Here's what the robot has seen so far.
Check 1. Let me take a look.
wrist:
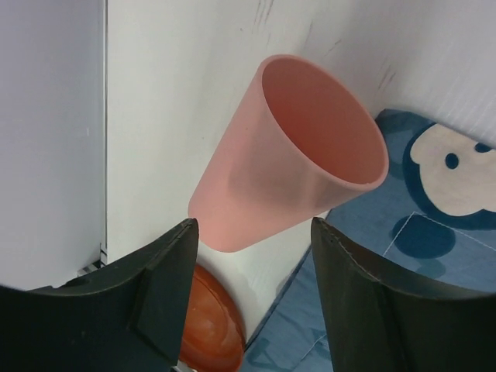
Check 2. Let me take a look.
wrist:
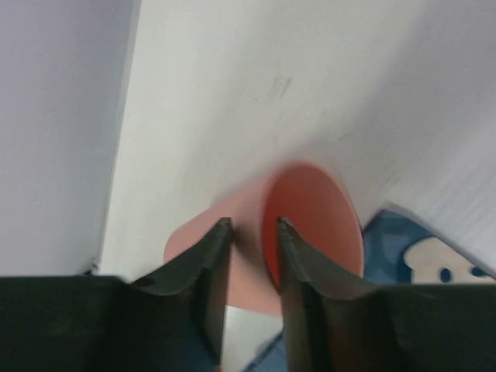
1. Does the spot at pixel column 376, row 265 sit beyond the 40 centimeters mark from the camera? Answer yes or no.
no
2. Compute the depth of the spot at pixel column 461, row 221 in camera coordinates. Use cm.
15.5 centimeters
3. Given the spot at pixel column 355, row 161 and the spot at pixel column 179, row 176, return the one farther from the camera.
the spot at pixel column 179, row 176
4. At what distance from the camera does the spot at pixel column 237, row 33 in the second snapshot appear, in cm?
21.0 centimeters
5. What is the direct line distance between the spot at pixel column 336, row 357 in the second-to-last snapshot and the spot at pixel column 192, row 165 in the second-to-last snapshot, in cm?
21.8 centimeters
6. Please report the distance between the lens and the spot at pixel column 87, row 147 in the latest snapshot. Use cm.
39.7 centimeters
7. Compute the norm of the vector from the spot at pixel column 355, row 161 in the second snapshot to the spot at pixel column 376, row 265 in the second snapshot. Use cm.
6.6 centimeters
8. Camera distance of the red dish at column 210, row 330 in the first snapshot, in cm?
36.9 centimeters
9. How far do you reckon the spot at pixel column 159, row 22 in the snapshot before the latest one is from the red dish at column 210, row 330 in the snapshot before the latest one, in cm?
33.5 centimeters
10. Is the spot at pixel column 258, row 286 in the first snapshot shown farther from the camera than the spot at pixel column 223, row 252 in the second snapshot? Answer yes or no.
yes
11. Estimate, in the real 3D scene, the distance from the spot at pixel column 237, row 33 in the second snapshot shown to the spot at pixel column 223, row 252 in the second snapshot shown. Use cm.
16.6 centimeters
